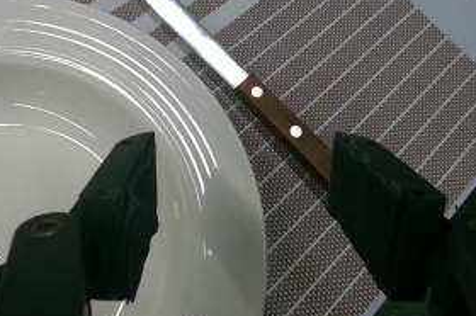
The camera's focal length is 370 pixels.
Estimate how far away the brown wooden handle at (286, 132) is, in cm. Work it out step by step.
Real size ≈ 1.3 cm
Endpoints: (279, 140), (299, 121)
Size in pixels = √((299 - 279)² + (140 - 121)²) = 28 px
Depth = focal length × real size / size in pixels = 370 × 1.3 / 28 = 17.2 cm
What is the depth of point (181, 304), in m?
0.140
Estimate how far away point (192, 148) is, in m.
0.152
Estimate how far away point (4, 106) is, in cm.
16.4
